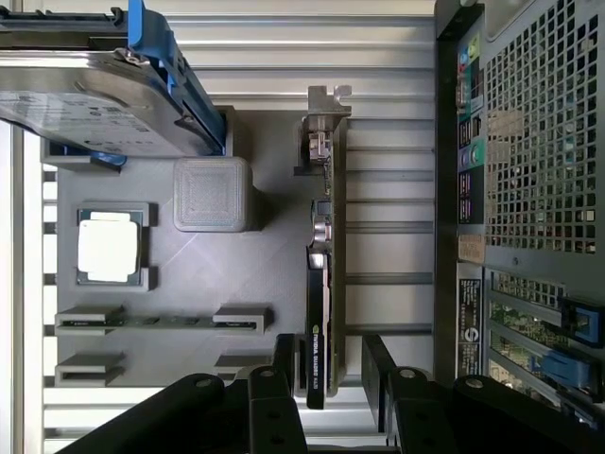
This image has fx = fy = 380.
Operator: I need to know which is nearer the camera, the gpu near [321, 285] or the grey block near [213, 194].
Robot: That would be the grey block.
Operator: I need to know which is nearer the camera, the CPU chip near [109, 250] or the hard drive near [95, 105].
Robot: That would be the hard drive.
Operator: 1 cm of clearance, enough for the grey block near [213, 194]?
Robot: Nope
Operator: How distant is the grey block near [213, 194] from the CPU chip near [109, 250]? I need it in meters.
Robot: About 0.163 m.
